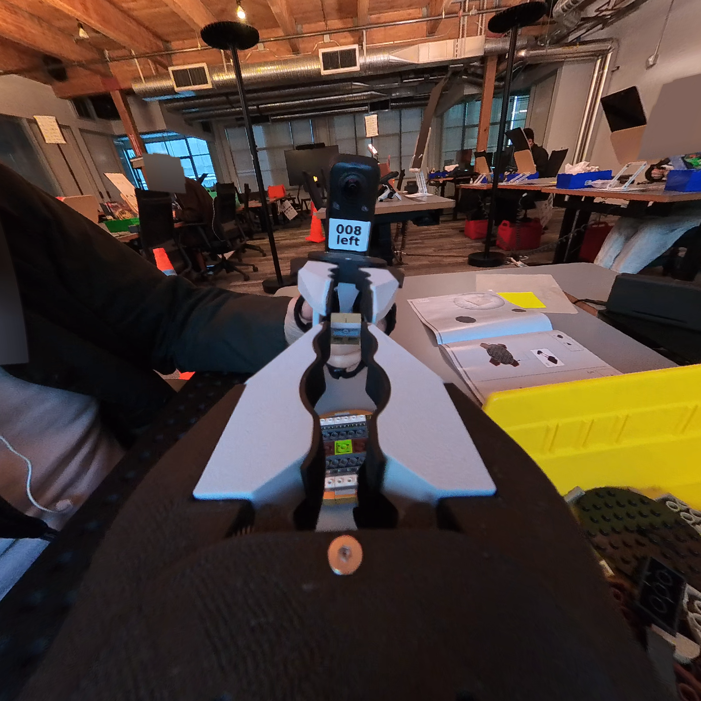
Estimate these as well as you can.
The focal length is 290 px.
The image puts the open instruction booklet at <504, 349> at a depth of 40.0cm.
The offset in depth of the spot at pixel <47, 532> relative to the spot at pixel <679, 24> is -379.4cm.
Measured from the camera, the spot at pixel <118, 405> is 33.7cm away.
